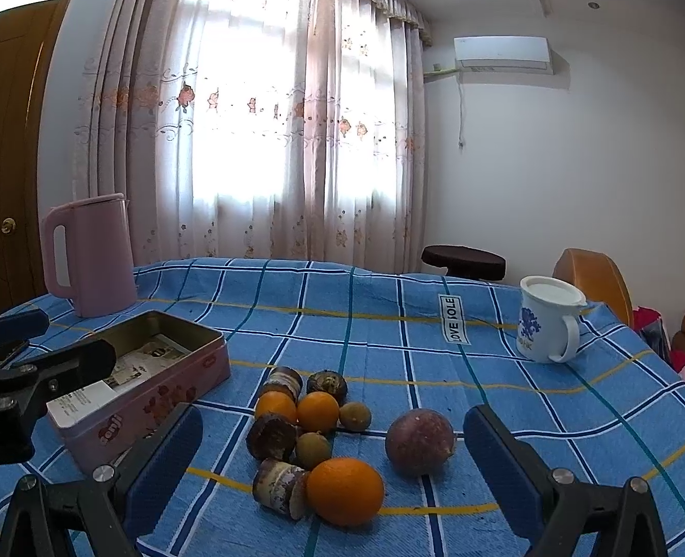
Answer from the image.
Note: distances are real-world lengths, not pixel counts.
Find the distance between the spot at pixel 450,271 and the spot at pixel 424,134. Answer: My estimate is 114.8 centimeters.
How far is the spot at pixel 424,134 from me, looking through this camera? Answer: Looks like 234.0 centimeters.
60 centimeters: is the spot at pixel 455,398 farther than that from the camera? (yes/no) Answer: no
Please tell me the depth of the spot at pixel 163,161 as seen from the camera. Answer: Roughly 102.2 centimeters from the viewpoint.
